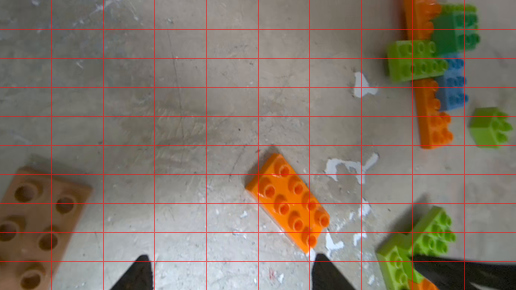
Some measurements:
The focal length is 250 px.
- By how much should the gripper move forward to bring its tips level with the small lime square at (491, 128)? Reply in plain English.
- About 179 millimetres.
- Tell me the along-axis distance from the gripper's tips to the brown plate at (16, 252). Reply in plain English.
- 12 millimetres.
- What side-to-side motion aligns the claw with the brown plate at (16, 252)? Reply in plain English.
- Approximately 96 millimetres left.
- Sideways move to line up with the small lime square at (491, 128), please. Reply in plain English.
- That's 279 millimetres right.
